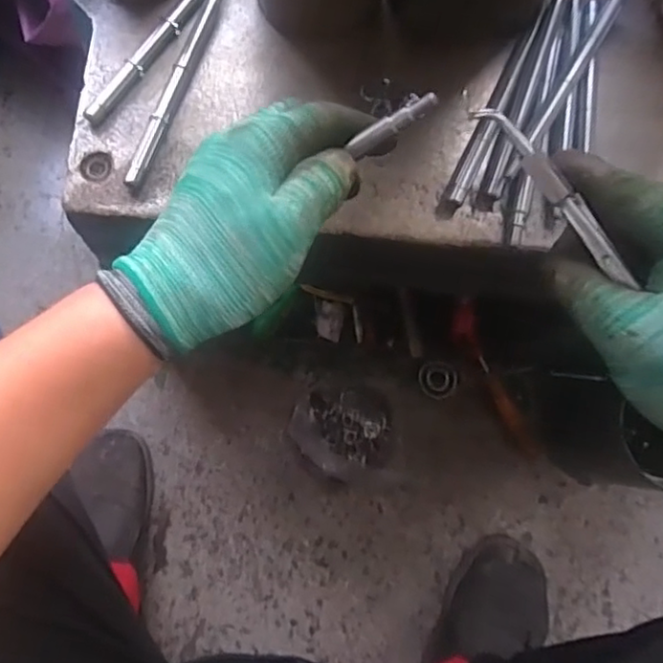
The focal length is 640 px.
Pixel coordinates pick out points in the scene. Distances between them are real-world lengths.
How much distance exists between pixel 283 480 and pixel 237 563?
10.8 centimetres

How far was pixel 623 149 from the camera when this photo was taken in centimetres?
43.9

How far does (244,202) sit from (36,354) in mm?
113

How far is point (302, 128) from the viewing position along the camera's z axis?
290 millimetres

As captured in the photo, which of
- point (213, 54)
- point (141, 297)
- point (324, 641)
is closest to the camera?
point (141, 297)

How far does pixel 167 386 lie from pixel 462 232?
19.54 inches

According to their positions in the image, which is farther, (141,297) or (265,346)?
(265,346)

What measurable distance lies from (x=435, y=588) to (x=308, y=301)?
371mm

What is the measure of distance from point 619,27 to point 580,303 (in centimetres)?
26.5

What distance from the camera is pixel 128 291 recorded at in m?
0.275

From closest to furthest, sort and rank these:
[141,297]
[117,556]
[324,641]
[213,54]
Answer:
[141,297] → [213,54] → [117,556] → [324,641]

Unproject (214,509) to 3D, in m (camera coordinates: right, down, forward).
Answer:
(-0.146, 0.212, 0.785)

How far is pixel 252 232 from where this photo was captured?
27.0 cm

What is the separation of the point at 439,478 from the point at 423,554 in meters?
0.090

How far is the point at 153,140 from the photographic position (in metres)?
0.382

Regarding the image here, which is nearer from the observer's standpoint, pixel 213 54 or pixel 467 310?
pixel 213 54

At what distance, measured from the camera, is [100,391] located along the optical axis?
0.924ft

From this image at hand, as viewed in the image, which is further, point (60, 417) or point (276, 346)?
point (276, 346)

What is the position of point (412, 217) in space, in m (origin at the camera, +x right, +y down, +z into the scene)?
(0.049, -0.074, 0.411)

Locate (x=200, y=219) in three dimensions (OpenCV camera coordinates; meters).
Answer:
(-0.060, -0.051, 0.277)

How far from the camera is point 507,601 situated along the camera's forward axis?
77.1 cm

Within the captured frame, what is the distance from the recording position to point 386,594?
804 millimetres

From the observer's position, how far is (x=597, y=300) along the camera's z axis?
0.299 meters
